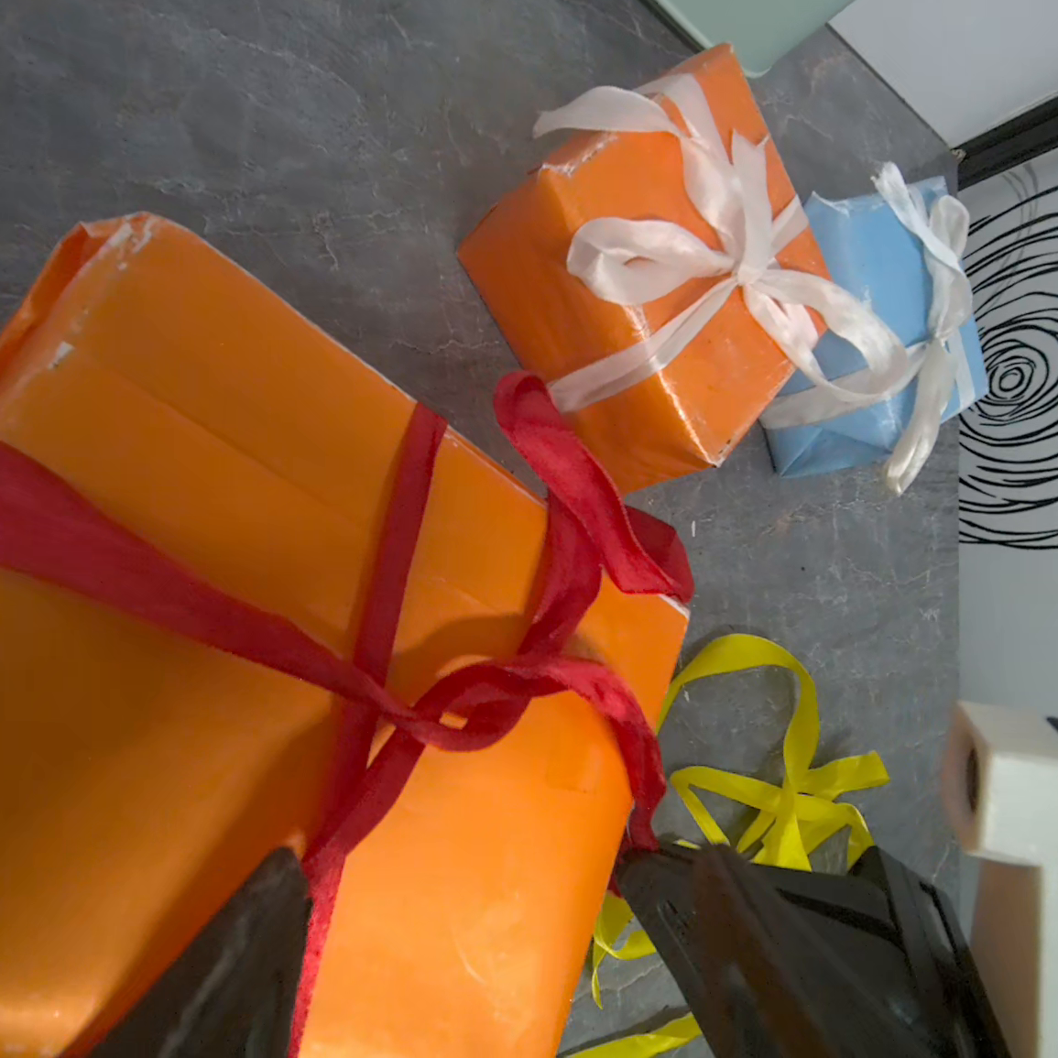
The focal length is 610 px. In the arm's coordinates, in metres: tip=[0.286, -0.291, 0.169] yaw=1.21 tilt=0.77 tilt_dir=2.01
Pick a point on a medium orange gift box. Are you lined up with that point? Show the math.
Medium orange gift box: at (100, 721)
Where the gripper would land if lowered straight down: (383, 777)
Offset right in the image: about -0.051 m
Offset up in the image: about 0.017 m
Image right, in the arm's axes = (cos(yaw), sin(yaw)) = (cos(1.21), sin(1.21)) = (0.353, 0.936)
Image up, in the arm's axes = (-sin(yaw), cos(yaw)) = (-0.936, 0.353)
Move = offset right * image right + offset up * image up = -0.051 * (0.353, 0.936) + 0.017 * (-0.936, 0.353) = (-0.034, -0.042) m
Target = tip + move = (0.286, -0.291) + (-0.034, -0.042) = (0.252, -0.333) m
Distance to move = sqrt((-0.034)^2 + (-0.042)^2) = 0.054 m
Lined up (within 0.02 m)? 0.054 >= 0.02, so no
